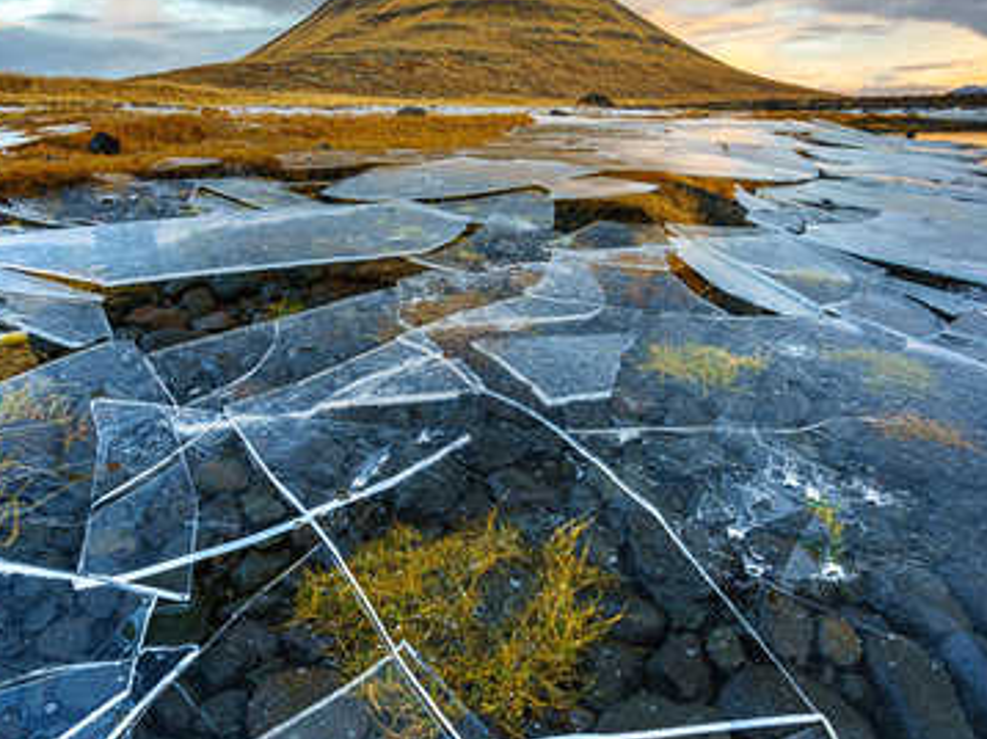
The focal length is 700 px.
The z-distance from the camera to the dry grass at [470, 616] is 1087 millimetres.
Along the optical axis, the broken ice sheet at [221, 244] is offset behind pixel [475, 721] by 1303 millimetres.
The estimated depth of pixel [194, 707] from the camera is 1006 millimetres.
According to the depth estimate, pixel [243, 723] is 989 millimetres from the camera.
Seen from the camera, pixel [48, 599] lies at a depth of 1103 millimetres.
